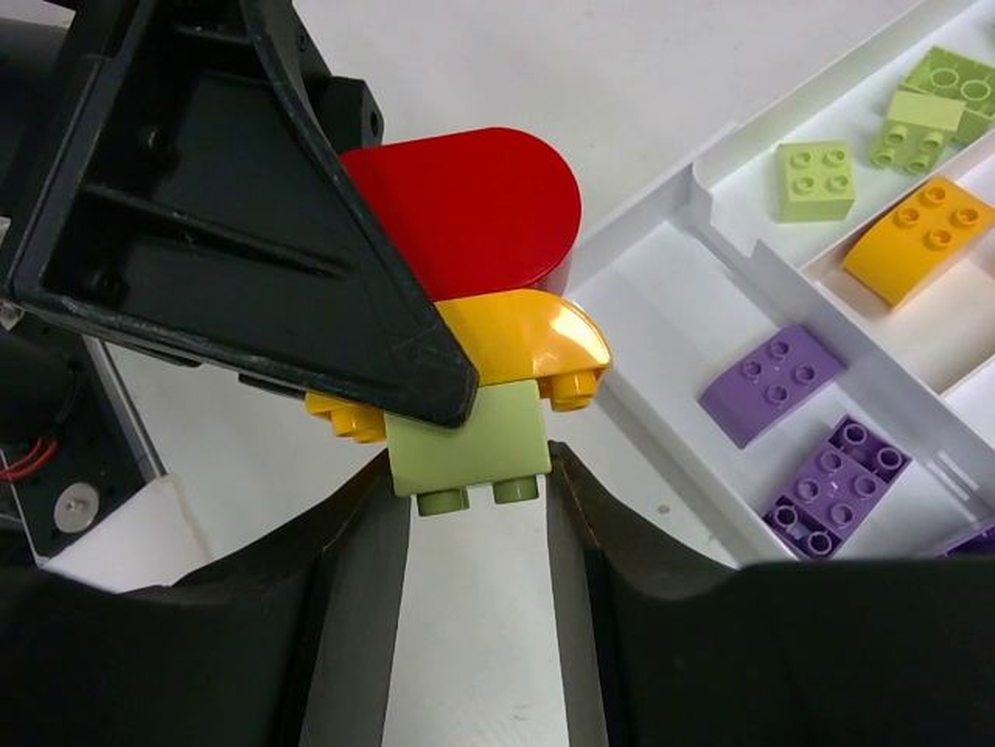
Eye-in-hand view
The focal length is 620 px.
> Check whether the purple brick at pixel x=789, y=366 measures more than 0.063 m from side to side. (Y/N)
N.
> Longest visible extent of the purple brick at pixel x=789, y=366, in m? Leave out the unit.
0.059
> Compare the depth of the light green lego at pixel x=816, y=185 and the yellow brick at pixel x=918, y=240; which is closer to the camera?
yellow brick
